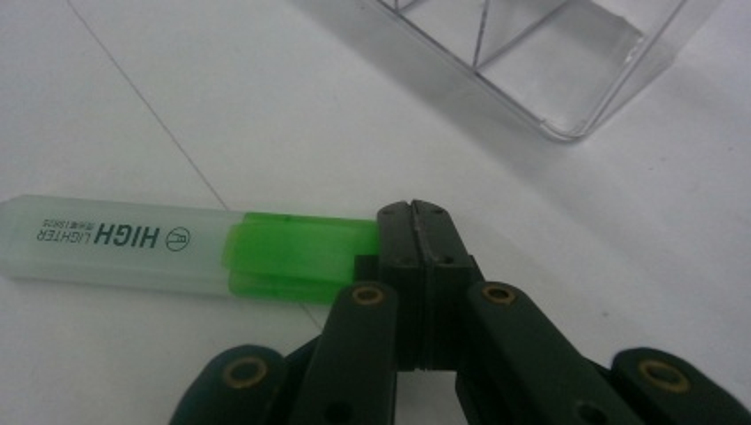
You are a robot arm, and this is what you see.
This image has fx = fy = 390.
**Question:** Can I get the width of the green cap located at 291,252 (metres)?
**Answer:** ~0.023 m

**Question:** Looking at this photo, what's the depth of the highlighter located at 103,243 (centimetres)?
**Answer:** ~10.7 cm

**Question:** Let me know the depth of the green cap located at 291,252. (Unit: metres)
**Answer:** ~0.102 m

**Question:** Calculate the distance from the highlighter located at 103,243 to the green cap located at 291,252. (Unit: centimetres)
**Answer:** ~5.4 cm

